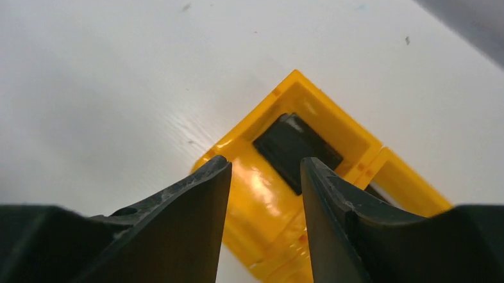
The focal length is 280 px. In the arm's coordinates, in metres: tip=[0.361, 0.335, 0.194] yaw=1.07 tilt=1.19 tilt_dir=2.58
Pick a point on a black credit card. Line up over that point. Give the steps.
Black credit card: at (295, 145)
Spot straight below the gripper: (242, 191)
Gap right in the image ≈ 0.062 m
Gap up in the image ≈ 0.057 m
Image right, in the arm's axes = (cos(yaw), sin(yaw)) = (cos(1.07), sin(1.07)) = (0.480, 0.877)
Image up, in the arm's axes = (-sin(yaw), cos(yaw)) = (-0.877, 0.480)
Move = gap right · image right + gap up · image up = 0.062 · (0.480, 0.877) + 0.057 · (-0.877, 0.480) = (-0.020, 0.082) m
Goal = tip + move = (0.361, 0.335) + (-0.020, 0.082) = (0.341, 0.417) m
Length of the move = √((-0.020)² + 0.082²) = 0.084 m
Lined up before moving (within 0.02 m)? 0.084 ≥ 0.02, so no
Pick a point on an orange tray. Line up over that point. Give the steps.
Orange tray: at (256, 196)
Spot straight below the gripper: (242, 191)
Gap right in the image ≈ 0.018 m
Gap up in the image ≈ -0.005 m
Image right, in the arm's axes = (cos(yaw), sin(yaw)) = (cos(1.07), sin(1.07)) = (0.480, 0.877)
Image up, in the arm's axes = (-sin(yaw), cos(yaw)) = (-0.877, 0.480)
Move = gap right · image right + gap up · image up = 0.018 · (0.480, 0.877) + (-0.005) · (-0.877, 0.480) = (0.013, 0.013) m
Goal = tip + move = (0.361, 0.335) + (0.013, 0.013) = (0.374, 0.348) m
Length of the move = √(0.013² + 0.013²) = 0.018 m
Lined up before moving (within 0.02 m)? 0.018 < 0.02, so yes
